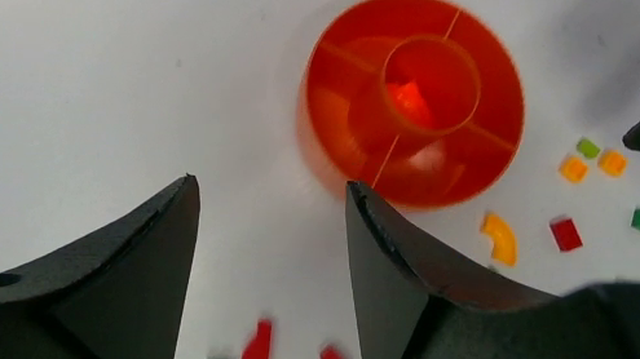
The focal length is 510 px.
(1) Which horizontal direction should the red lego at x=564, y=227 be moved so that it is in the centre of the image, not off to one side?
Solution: Left
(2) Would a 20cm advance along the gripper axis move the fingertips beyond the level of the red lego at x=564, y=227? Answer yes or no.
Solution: Yes
